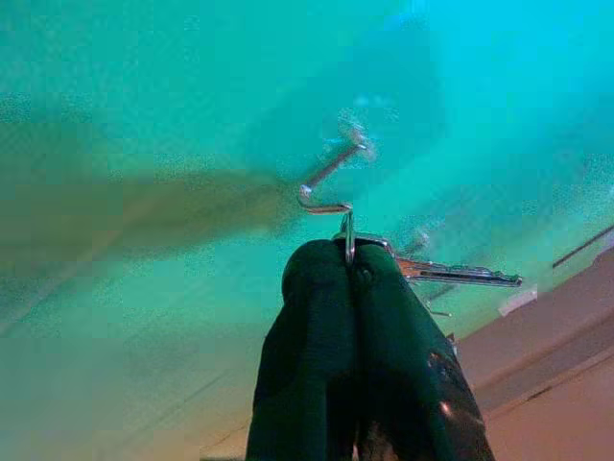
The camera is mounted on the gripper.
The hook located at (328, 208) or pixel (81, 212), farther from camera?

hook located at (328, 208)

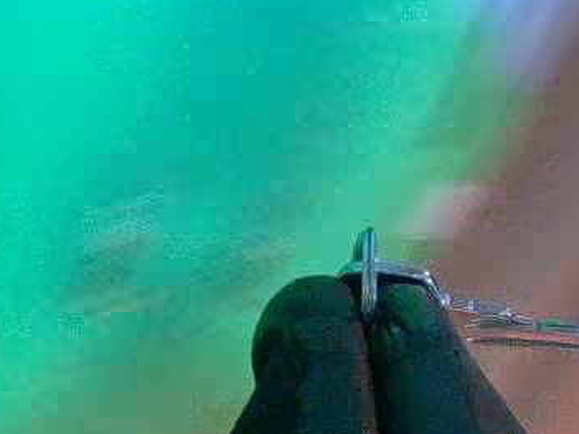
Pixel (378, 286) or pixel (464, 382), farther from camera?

pixel (378, 286)

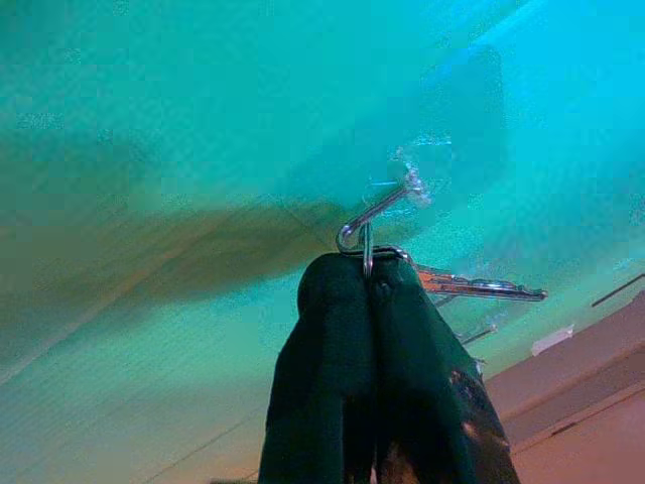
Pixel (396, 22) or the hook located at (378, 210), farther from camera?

hook located at (378, 210)

